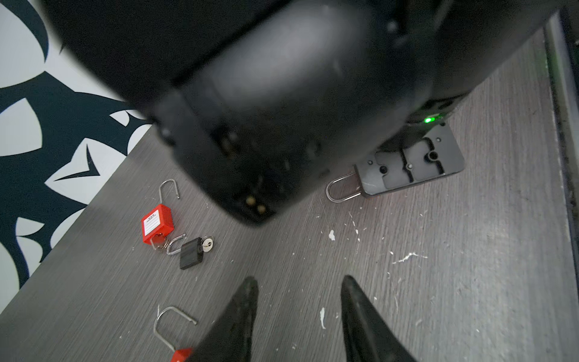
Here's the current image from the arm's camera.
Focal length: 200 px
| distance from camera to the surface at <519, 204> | 0.192 m. |
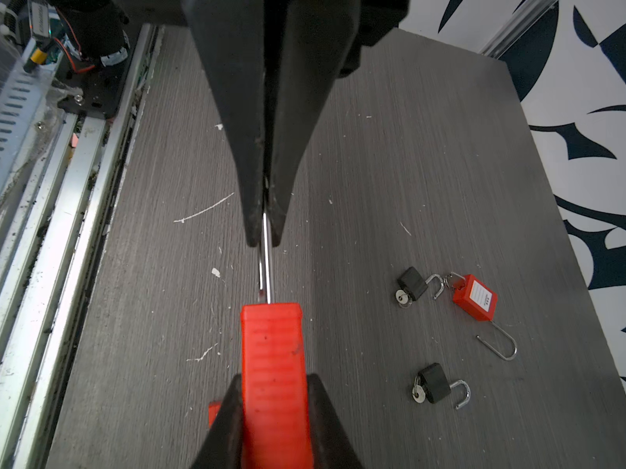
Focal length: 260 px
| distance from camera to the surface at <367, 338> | 0.322 m. |
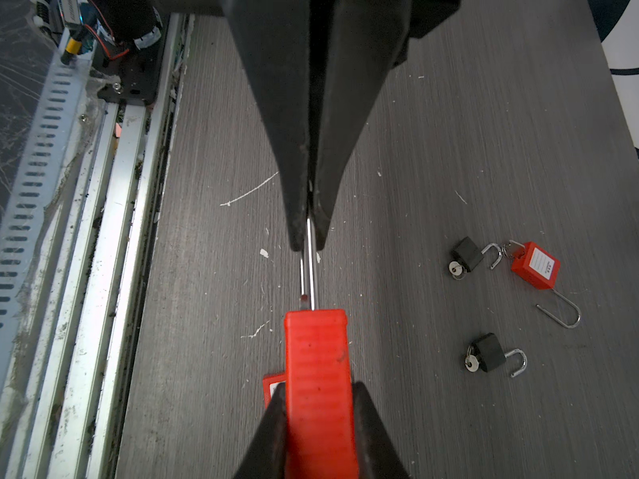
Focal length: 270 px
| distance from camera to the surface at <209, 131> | 0.334 m. |
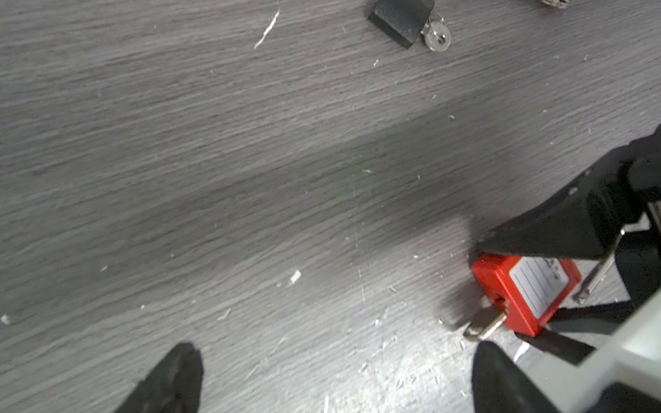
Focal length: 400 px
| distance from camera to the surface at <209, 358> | 0.185 m. |
